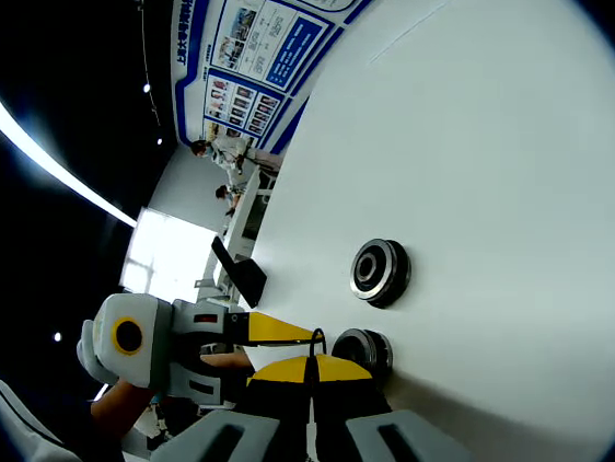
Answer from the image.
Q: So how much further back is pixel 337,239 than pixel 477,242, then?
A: 5.5 inches.
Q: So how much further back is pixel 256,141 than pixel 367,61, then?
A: 126.9 inches.
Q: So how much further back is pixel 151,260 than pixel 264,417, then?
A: 132.5 inches.
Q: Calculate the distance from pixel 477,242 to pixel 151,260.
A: 173.6 inches.
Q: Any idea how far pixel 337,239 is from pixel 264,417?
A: 7.8 inches.
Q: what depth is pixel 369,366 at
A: 4.3 inches.
